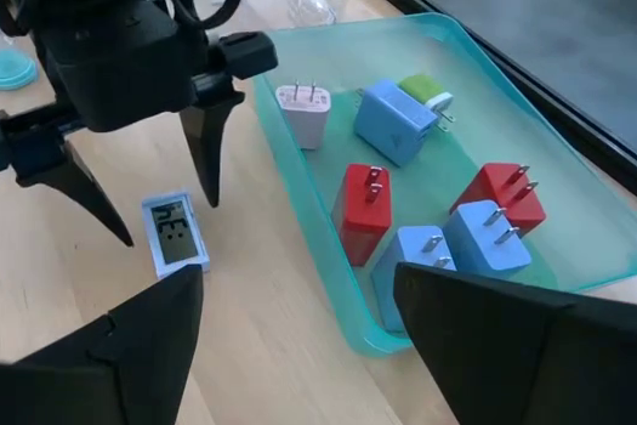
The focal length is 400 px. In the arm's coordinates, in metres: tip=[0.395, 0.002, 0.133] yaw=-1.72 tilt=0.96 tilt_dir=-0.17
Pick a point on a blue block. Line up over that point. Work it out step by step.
Blue block: pixel (396, 120)
Where the gripper would land: (276, 389)
Gap right in the picture ≈ 0.092 m
Gap up in the picture ≈ 0.187 m
Picture right, in the arm's axes = (cos(yaw), sin(yaw)) = (cos(-1.72), sin(-1.72)) = (-0.149, -0.989)
Picture up, in the arm's axes = (-sin(yaw), cos(yaw)) = (0.989, -0.149)
Move = gap right × picture right + gap up × picture up = 0.092 × (-0.149, -0.989) + 0.187 × (0.989, -0.149) = (0.171, -0.119) m
Goal = tip + move = (0.395, 0.002) + (0.171, -0.119) = (0.566, -0.117) m
Distance to move = √(0.171² + (-0.119)²) = 0.208 m
Already lined up (within 0.02 m)? 0.208 ≥ 0.02, so no
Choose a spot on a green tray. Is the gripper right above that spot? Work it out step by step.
Green tray: pixel (592, 244)
Where the gripper would land: (276, 389)
Gap right in the picture ≈ 0.219 m
Gap up in the picture ≈ 0.090 m
Picture right, in the arm's axes = (cos(yaw), sin(yaw)) = (cos(-1.72), sin(-1.72)) = (-0.149, -0.989)
Picture up, in the arm's axes = (-sin(yaw), cos(yaw)) = (0.989, -0.149)
Move = gap right × picture right + gap up × picture up = 0.219 × (-0.149, -0.989) + 0.090 × (0.989, -0.149) = (0.056, -0.230) m
Goal = tip + move = (0.395, 0.002) + (0.056, -0.230) = (0.451, -0.228) m
Distance to move = √(0.056² + (-0.230)²) = 0.237 m
Lined up (within 0.02 m)? 0.237 ≥ 0.02, so no
